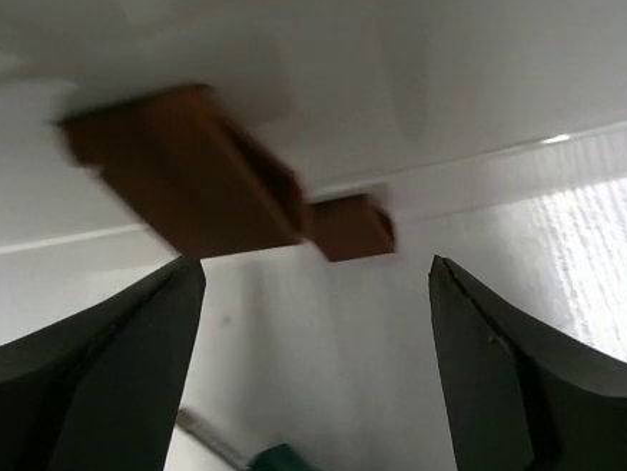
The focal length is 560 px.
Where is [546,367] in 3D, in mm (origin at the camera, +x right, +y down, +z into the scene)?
(33, 18, 78)

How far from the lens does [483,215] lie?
18.0cm

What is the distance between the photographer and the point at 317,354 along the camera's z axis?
0.647 ft

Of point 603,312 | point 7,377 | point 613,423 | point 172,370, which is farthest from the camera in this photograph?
point 603,312

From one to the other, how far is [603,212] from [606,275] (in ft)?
0.063

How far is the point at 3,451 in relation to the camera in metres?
0.066

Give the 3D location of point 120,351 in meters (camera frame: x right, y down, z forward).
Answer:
(-0.033, 0.020, 0.099)

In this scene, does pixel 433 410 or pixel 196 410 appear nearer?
pixel 433 410

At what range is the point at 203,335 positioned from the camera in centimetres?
21.2

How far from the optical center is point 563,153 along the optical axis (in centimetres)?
17.3

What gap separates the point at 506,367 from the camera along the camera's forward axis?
0.283 ft

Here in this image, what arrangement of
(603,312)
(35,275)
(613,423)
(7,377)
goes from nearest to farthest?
(613,423) < (7,377) < (603,312) < (35,275)

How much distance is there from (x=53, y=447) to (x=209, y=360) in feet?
0.440

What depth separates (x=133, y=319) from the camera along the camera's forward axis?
10.5 cm

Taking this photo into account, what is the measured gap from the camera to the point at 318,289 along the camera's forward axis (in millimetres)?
198

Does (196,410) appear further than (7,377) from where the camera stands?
Yes

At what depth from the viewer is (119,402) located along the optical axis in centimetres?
9.9

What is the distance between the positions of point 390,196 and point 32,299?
156 mm

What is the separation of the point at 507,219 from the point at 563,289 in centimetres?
2.7

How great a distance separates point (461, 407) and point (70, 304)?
173 mm

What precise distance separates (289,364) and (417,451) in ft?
0.169

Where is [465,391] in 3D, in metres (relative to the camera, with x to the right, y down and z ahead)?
(0.031, 0.031, 0.112)
